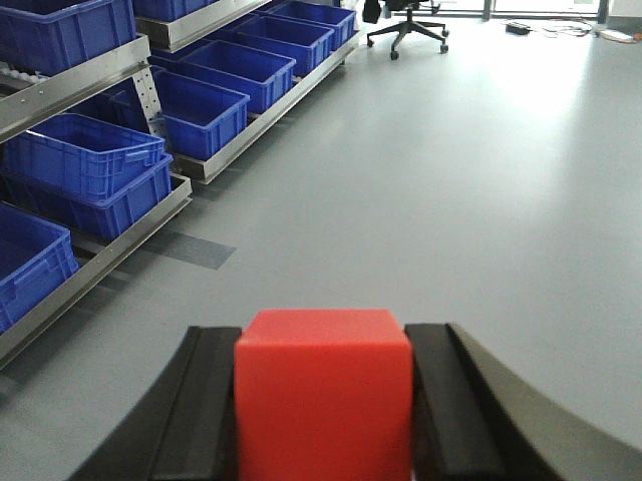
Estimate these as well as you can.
How much farther from the viewer is point 69,141 than the cube at 323,386? (Unit: meters) Tell me briefly. Answer: Estimated 1.68 m.
How much farther from the viewer is point 8,350 than point 254,446? (Unit: meters) Tell me briefly. Answer: Estimated 1.31 m.
How much farther from the viewer is point 518,202 than point 28,216? (Unit: meters) Tell me briefly. Answer: Estimated 0.36 m.
Tell me the distance between the camera and point 121,321. (Unit: meters) Tell me briefly. Answer: Point 121,321 sits about 1.59 m away.
Give me the range from the camera to point 352,275. (Unit: meters) Tell me briefly. Answer: 1.66 m, roughly.
how far between the cube at 323,386 and point 518,202
(Unit: meters) Tell me briefly. Answer: It's about 1.94 m.
